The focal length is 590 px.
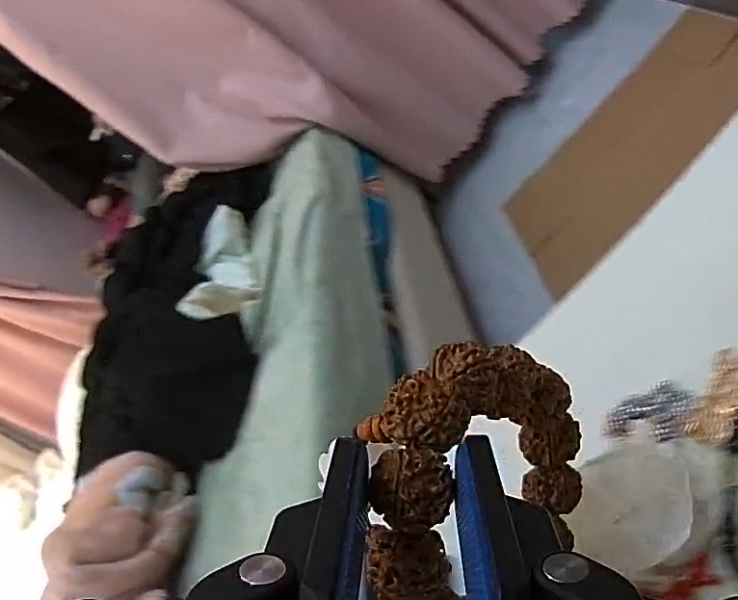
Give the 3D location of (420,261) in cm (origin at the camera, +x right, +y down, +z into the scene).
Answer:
(9.5, -7.1, 109.5)

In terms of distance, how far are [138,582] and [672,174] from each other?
38.73 inches

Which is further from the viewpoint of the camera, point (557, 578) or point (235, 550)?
point (235, 550)

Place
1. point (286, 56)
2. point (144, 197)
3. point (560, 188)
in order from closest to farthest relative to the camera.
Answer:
point (560, 188)
point (286, 56)
point (144, 197)

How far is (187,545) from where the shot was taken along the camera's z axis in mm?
618

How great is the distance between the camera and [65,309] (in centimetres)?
180.9

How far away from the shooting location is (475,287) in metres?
1.262

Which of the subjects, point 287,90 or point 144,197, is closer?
point 287,90

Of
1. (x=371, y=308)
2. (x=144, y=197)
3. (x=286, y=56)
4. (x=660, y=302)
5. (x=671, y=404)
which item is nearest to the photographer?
(x=671, y=404)

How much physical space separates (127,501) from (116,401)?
0.308 metres

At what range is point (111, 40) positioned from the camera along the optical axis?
4.173 feet

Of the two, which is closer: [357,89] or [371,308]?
[371,308]

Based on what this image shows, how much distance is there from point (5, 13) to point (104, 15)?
282 millimetres

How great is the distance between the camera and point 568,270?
1027 millimetres

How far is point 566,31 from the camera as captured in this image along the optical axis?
1519 millimetres

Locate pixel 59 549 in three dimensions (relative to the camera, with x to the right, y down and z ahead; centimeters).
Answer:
(-33.6, 26.4, 53.4)

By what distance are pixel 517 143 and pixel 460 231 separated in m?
0.274

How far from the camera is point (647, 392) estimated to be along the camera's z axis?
24.0cm

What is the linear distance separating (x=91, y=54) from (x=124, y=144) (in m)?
1.250

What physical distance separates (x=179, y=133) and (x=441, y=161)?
67.8 centimetres

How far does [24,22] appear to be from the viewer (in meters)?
1.192

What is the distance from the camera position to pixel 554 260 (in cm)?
107.7

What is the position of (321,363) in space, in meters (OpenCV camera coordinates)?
(-0.051, 0.067, 0.625)
